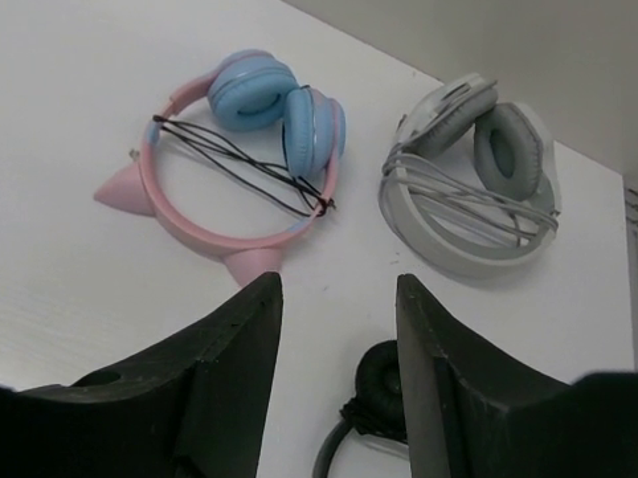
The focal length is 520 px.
How far is the small black headphones at pixel (x=369, y=428) from me, looking through this camera? (in cm) Return JSON.

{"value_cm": 40.6}

How far away from the viewer does the point at (x=270, y=144) sit? (in cm) Return JSON.

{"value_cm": 53.6}

Where along the depth axis is the point at (x=138, y=47), counting from the camera? (in cm) Return JSON.

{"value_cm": 54.9}

What is the Euclidean distance between the small black headphones at pixel (x=369, y=428) and the point at (x=551, y=43)? (in cm) Return JSON.

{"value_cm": 47.6}

Give the depth of the point at (x=246, y=413) relative to the camera. (in cm) Return JSON.

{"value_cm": 10.5}

